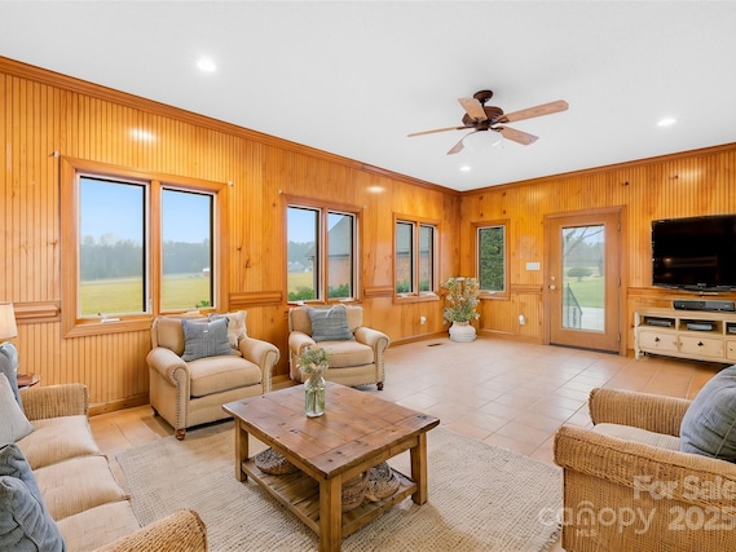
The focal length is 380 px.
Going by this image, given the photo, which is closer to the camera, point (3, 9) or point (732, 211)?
point (3, 9)

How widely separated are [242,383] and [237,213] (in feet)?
6.43

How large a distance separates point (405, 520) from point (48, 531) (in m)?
1.62

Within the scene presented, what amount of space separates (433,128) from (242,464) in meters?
3.83

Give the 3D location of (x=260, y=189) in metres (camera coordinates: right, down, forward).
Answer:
(-1.29, -1.03, 4.45)

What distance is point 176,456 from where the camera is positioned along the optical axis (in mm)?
2632

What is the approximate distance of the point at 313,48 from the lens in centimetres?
275

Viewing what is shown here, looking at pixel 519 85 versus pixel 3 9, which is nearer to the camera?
pixel 3 9

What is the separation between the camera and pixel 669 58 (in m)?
2.97

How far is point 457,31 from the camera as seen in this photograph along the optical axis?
2581 millimetres

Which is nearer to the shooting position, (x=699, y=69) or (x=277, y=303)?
(x=699, y=69)

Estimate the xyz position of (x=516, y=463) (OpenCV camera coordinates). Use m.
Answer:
(1.01, 1.28, 2.63)

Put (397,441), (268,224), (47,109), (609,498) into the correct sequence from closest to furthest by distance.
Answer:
(609,498)
(397,441)
(47,109)
(268,224)

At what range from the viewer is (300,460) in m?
1.80

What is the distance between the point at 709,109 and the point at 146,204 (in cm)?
572

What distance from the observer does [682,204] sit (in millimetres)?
5450

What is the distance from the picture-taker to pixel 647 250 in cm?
573

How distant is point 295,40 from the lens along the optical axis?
2658 mm

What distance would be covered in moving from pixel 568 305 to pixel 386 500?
5625mm

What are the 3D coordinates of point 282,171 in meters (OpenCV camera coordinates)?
(-1.07, -1.31, 4.69)

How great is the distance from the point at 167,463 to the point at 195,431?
0.53 m

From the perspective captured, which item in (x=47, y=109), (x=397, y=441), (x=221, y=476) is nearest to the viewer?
(x=397, y=441)

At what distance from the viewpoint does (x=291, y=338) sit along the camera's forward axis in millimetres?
4125
